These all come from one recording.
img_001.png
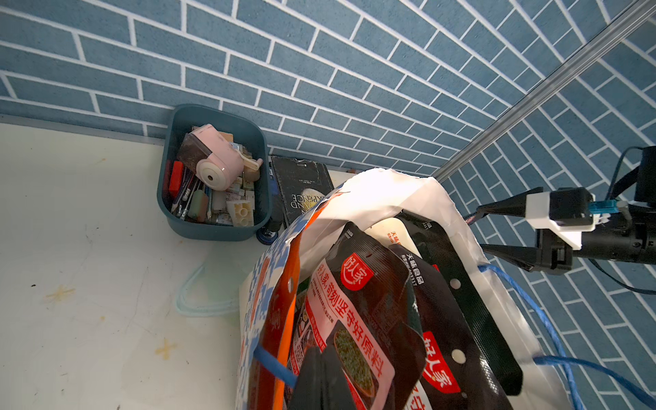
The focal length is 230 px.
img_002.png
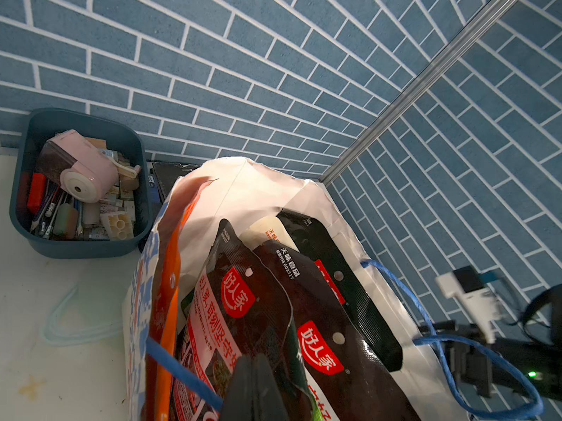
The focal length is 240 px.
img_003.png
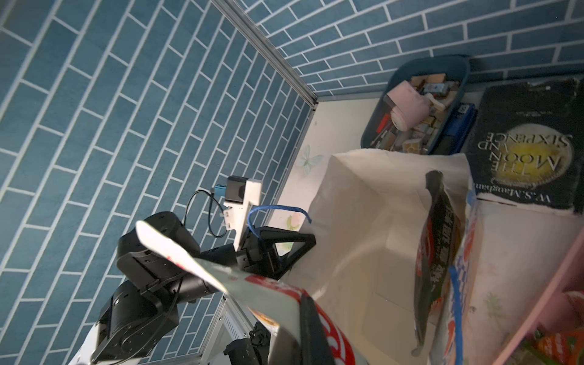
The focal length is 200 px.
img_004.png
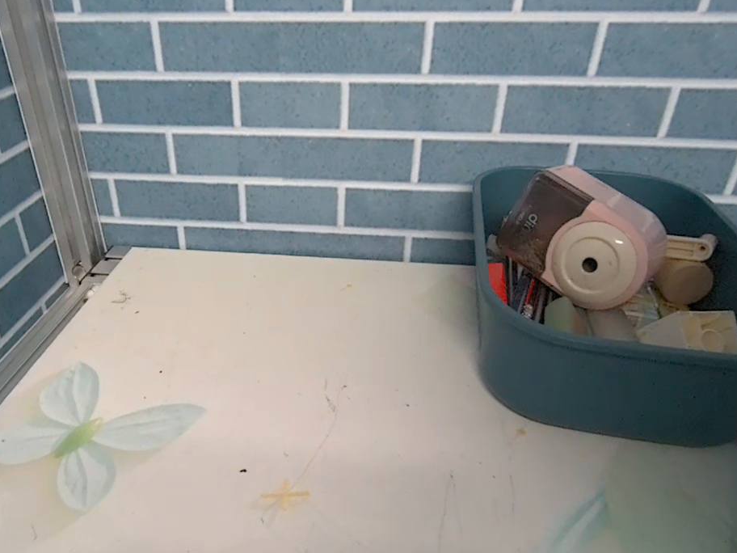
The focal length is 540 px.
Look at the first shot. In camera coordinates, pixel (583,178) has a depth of 558 mm.
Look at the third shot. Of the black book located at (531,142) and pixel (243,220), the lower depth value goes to pixel (243,220).
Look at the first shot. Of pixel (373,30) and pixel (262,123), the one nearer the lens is pixel (373,30).
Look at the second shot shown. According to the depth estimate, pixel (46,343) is 247 mm from the camera.
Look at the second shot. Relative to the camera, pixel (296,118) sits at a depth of 628 mm.
